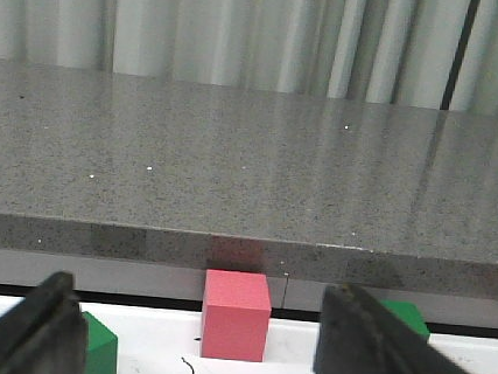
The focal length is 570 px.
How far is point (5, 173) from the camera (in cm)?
64.3
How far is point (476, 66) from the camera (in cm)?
115.4
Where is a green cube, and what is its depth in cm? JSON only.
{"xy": [99, 373], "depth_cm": 47.8}
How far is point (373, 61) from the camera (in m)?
1.17
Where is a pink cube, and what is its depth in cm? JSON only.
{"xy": [237, 306], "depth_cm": 51.9}
